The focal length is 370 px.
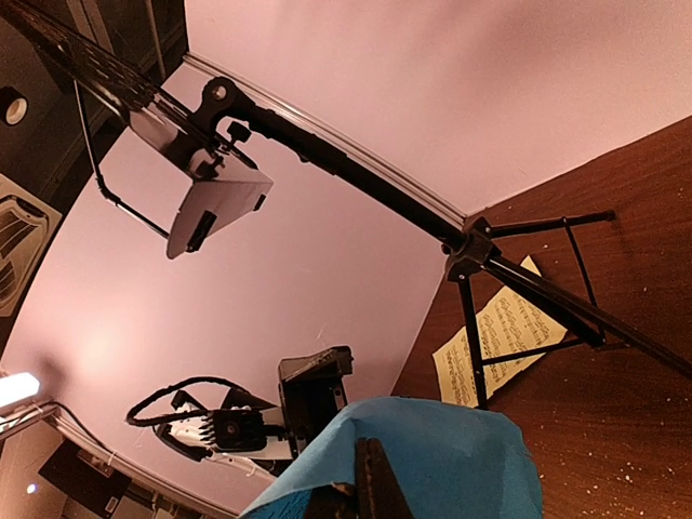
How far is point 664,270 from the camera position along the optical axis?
13.38 inches

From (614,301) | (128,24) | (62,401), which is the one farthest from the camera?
(128,24)

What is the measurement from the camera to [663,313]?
0.318 meters

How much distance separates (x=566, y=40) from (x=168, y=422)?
0.847 m

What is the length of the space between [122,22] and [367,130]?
8.632 ft

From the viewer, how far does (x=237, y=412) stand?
279 millimetres

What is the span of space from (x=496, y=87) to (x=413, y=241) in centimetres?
51.2

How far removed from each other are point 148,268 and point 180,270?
0.080m

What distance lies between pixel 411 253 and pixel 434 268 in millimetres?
81

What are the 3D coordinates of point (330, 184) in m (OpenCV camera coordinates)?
(-0.055, -0.191, 0.956)

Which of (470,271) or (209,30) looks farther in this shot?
(209,30)

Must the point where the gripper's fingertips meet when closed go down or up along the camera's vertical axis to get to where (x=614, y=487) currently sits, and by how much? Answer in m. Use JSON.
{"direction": "down", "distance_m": 0.185}

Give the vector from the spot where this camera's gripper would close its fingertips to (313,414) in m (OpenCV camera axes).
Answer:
(-0.036, 0.085, 0.213)

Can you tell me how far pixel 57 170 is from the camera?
2268 millimetres

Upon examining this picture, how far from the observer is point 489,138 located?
2.309 ft

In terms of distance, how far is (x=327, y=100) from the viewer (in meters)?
0.860

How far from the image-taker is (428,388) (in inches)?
28.02

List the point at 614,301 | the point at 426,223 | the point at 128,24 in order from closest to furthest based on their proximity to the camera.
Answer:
the point at 426,223, the point at 614,301, the point at 128,24

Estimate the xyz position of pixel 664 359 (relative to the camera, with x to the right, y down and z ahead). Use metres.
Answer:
(0.256, 0.084, 0.215)

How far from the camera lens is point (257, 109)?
280 millimetres

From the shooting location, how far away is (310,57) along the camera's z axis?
29.05 inches

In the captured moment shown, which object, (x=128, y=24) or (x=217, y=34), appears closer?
(x=217, y=34)

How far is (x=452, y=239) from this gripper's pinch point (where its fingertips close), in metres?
0.253

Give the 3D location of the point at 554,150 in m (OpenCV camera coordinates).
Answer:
(0.400, -0.209, 0.628)

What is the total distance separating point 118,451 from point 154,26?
9.287ft

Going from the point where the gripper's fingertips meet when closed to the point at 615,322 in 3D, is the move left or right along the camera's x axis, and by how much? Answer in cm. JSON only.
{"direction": "right", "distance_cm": 21.3}

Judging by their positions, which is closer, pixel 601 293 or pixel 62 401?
pixel 601 293
